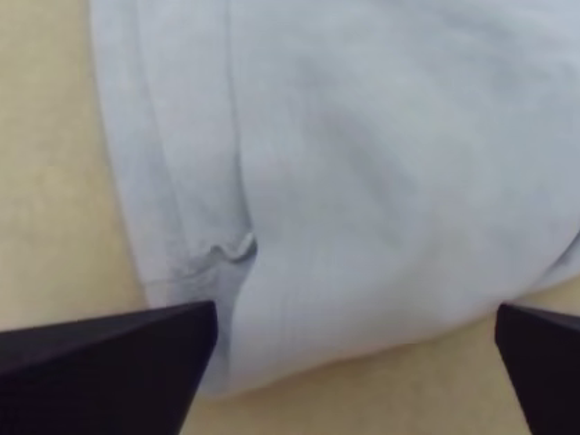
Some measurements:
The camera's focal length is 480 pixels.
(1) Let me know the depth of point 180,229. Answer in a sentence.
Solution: The range from the camera to point 180,229 is 15.2 centimetres.
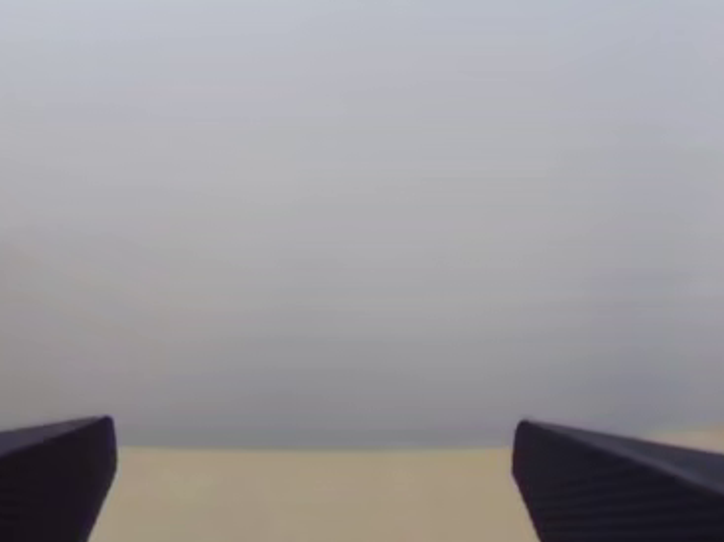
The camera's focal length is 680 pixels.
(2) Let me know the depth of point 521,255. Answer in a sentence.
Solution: The range from the camera to point 521,255 is 66.2 centimetres.
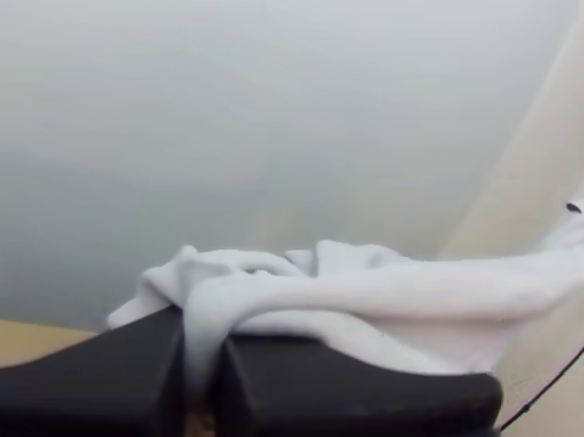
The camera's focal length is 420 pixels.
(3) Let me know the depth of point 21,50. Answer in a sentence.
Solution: The range from the camera to point 21,50 is 42.5 centimetres.
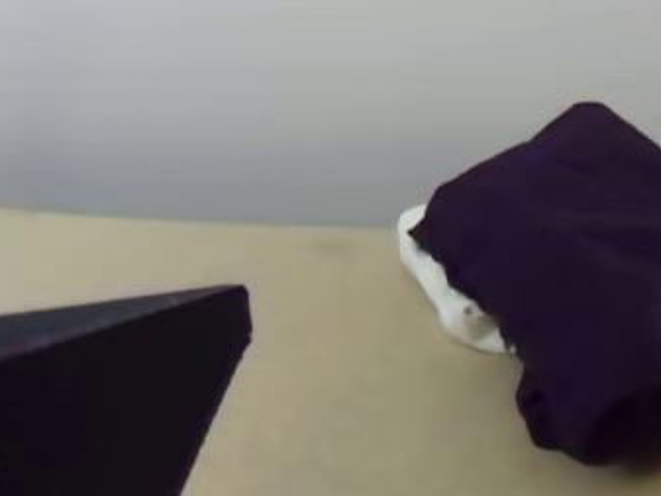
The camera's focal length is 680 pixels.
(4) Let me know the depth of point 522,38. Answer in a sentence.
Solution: The range from the camera to point 522,38 is 61.2 centimetres.
